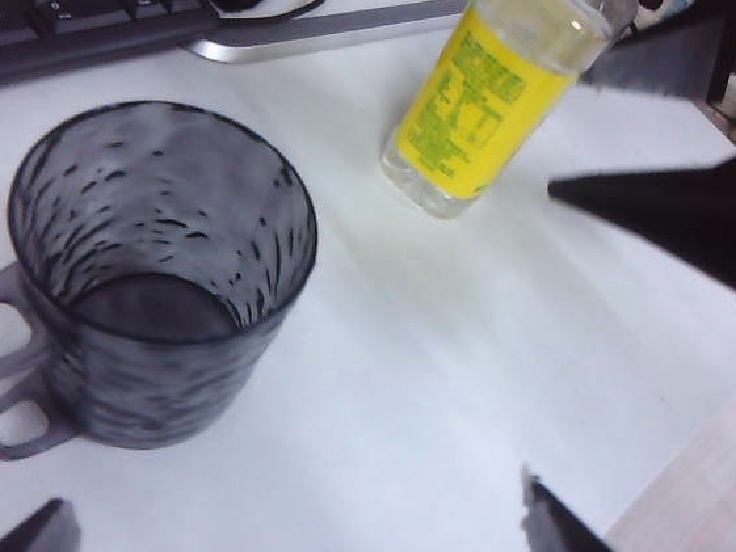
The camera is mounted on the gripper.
Question: In the camera's view, shifting the gripper which way, right or left, would narrow the sideways gap to the dark cup?
(1) right (2) left
Answer: 2

Question: Would telling the robot to swing its gripper leftward in the camera frame send it away from it or toward it, with respect to the dark cup?
(1) away from it (2) toward it
Answer: 2

Question: Is the bottle near x=543, y=15 in the direction the gripper goes when it moves right in the camera image?
(1) yes (2) no
Answer: 1

